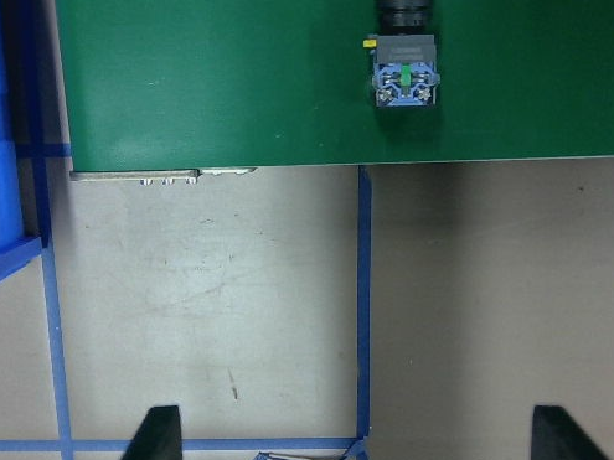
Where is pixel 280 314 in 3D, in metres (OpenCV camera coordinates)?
(-0.020, 0.065, 0.449)

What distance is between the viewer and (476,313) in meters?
0.446

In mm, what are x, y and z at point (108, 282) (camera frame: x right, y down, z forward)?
(-152, 40, 445)

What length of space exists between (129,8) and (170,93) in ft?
0.176

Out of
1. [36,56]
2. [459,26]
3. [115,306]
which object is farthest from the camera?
[115,306]

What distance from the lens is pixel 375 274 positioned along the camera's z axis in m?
0.441

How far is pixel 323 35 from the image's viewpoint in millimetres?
335

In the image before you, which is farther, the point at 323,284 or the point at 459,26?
the point at 323,284

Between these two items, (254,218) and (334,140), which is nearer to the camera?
(334,140)

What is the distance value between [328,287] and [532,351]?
170 millimetres

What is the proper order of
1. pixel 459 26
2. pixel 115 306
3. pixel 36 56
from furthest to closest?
pixel 115 306 → pixel 36 56 → pixel 459 26

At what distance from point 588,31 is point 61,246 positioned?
0.390 meters

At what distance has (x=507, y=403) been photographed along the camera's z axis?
18.22 inches

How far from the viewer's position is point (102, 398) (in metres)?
0.466

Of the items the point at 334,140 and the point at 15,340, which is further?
the point at 15,340

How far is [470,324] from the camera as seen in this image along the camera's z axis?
1.472ft

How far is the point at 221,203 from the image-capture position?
431mm

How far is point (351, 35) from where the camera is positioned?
0.335m

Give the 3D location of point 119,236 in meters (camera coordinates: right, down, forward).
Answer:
(-0.141, 0.005, 0.437)

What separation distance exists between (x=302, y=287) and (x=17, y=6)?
28.5 cm

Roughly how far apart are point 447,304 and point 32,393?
335mm

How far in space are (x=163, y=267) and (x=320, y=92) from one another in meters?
0.190

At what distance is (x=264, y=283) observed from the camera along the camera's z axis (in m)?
0.444
